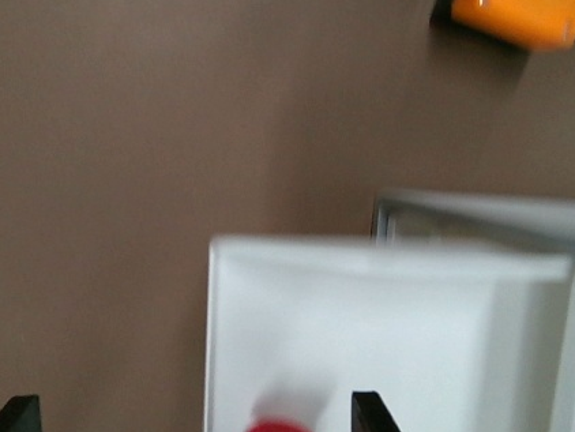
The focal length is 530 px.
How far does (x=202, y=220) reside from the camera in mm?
404

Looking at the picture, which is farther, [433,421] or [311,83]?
[311,83]

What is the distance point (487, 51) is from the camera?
42.9 centimetres

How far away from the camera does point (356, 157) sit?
0.421 meters

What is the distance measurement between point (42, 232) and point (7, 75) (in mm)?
116

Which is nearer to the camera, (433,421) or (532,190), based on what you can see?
(433,421)

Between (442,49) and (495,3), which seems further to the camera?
(442,49)

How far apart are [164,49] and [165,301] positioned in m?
0.191

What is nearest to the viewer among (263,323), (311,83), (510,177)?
(263,323)

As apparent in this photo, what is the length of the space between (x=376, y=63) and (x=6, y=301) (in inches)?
13.25

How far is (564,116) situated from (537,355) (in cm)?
27.6

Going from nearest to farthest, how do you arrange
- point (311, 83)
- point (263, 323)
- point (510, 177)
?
point (263, 323)
point (311, 83)
point (510, 177)

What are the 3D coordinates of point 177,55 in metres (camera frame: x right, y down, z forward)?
(-0.081, -0.118, 0.378)

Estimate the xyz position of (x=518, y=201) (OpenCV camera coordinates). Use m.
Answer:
(0.189, -0.013, 0.456)

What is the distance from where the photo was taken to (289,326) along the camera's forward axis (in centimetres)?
24.8

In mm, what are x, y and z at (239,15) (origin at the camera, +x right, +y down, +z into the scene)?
(-36, -147, 383)

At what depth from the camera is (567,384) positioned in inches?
9.02

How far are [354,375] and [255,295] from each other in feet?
0.206

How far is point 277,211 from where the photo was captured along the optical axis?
1.363 feet

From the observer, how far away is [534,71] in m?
0.441

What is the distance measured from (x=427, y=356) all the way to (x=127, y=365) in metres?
0.252

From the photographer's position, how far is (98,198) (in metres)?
0.383

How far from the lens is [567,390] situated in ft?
0.751
